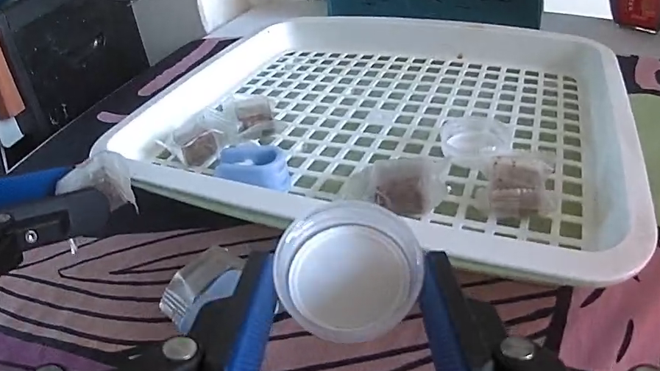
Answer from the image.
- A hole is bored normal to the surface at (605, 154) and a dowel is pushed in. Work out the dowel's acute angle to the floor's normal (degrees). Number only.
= 69
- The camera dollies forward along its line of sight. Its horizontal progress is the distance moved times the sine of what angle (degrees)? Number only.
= 52
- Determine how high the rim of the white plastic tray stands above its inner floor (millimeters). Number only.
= 28
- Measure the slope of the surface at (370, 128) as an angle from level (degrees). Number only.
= 1
